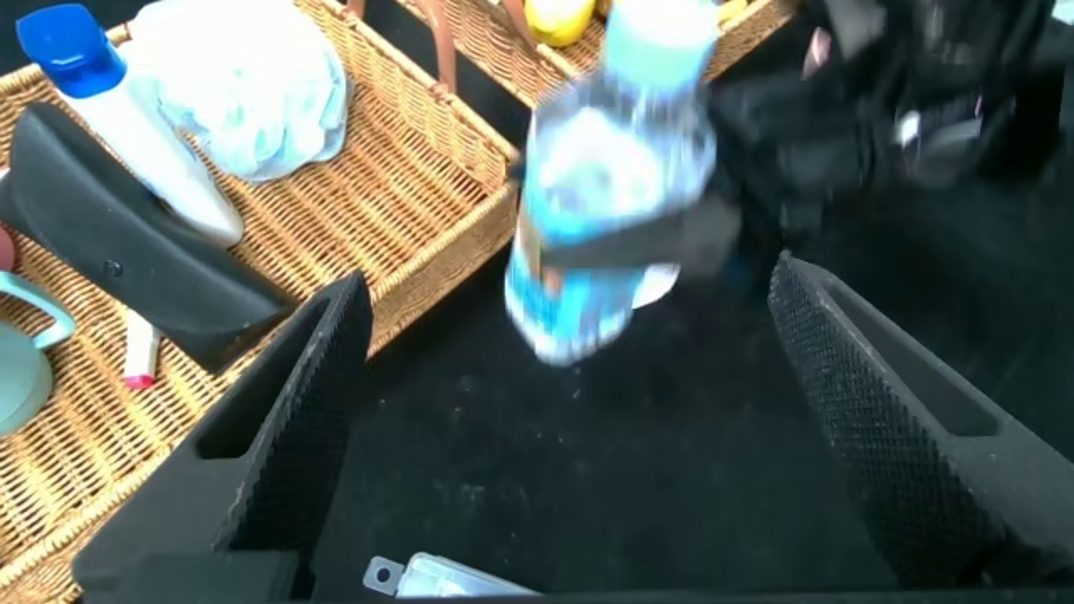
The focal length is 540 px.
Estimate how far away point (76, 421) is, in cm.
32.7
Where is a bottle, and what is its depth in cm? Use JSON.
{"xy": [621, 145], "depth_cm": 18.0}
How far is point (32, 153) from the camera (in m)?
0.28
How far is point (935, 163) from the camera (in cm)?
23.4
